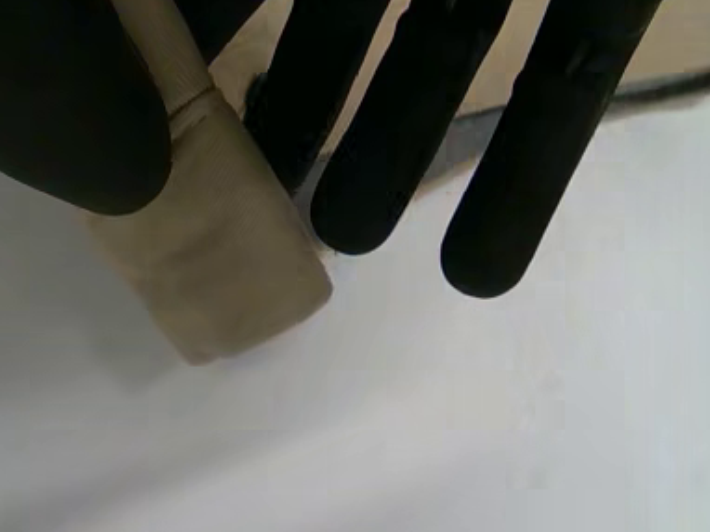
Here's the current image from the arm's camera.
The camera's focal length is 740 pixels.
Can you tell how far the point at x=625, y=99 is from the camera in inches? Answer in a sentence.
Looking through the camera, the point at x=625, y=99 is about 13 inches away.

Taking the point at x=153, y=488 as the reference, how far behind it is the point at x=703, y=108 in depth in inches? Answer in a sentence.
The range offset of the point at x=703, y=108 beyond the point at x=153, y=488 is 7 inches.

What's the camera depth reading for the point at x=82, y=343 in inches? Answer in a sentence.
The point at x=82, y=343 lies at roughly 7 inches from the camera.

What distance separates the point at x=0, y=240 from the point at x=153, y=488 in inches? Answer in a sentence.
The estimated distance from the point at x=153, y=488 to the point at x=0, y=240 is 3 inches.

